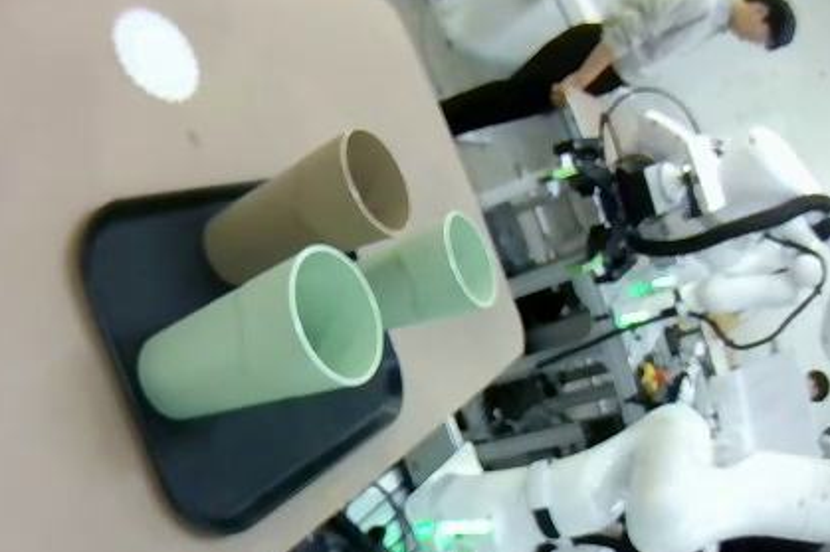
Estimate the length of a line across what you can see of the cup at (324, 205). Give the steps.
True size ≈ 16.8 cm
Edges: (210, 263), (396, 170)
Size in pixels = sqrt((396 - 210)^2 + (263 - 170)^2) = 208 px
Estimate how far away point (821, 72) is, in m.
3.216
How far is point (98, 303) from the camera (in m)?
0.472
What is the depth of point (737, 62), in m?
3.493
